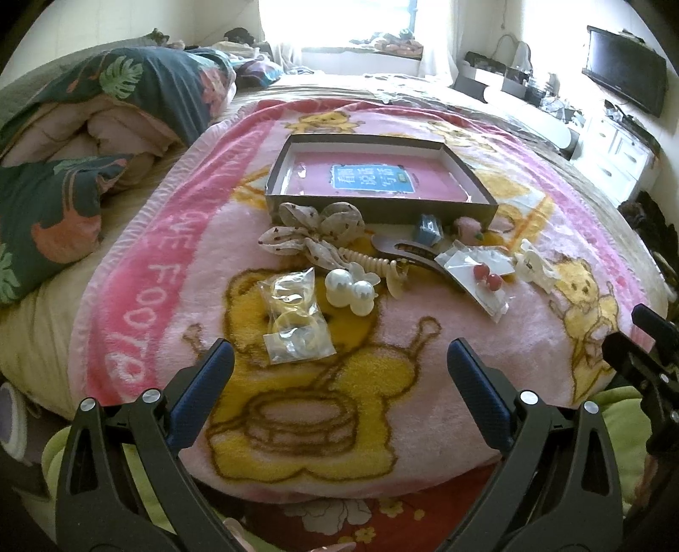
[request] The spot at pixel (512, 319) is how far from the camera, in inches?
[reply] 8.7 inches
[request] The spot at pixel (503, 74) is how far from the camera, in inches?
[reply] 68.0 inches
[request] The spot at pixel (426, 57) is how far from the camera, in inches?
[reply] 80.4 inches
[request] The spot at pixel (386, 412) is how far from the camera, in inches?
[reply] 7.0 inches
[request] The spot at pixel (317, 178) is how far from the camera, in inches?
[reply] 15.3 inches
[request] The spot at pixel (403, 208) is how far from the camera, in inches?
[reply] 11.7 inches
